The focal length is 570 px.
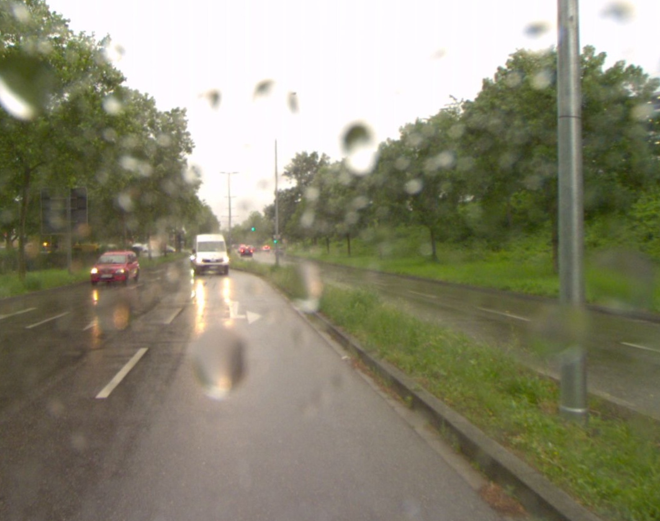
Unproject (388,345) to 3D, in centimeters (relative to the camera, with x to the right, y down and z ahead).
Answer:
(73, 121, 836)

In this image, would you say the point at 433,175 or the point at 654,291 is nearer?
the point at 654,291

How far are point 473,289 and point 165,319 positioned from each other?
48.7ft

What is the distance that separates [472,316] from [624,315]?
366 centimetres

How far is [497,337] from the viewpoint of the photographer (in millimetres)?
11464

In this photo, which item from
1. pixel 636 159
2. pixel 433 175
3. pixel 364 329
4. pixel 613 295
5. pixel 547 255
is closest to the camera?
pixel 364 329

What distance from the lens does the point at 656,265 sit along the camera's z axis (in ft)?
79.9

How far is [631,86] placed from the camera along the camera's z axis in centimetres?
2596

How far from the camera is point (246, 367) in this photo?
25.5 ft

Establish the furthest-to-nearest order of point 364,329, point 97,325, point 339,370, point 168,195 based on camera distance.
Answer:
point 168,195, point 97,325, point 364,329, point 339,370

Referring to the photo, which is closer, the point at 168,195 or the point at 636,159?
the point at 636,159

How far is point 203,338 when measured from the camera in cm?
1015

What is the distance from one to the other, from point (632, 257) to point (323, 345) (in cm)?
2261

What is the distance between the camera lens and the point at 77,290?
884 inches

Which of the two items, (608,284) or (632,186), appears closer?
(608,284)

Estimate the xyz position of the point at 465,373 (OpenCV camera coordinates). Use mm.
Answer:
(1405, 1253, 6680)

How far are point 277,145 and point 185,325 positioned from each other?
823 inches

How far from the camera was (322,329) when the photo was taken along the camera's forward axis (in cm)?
1046

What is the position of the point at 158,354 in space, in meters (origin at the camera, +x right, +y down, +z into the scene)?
(-2.80, 1.50, 8.67)

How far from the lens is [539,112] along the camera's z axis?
2462 cm

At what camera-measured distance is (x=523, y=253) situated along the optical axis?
35.2 meters

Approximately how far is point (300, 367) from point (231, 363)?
1.03m

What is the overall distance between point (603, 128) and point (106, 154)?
21.1 metres
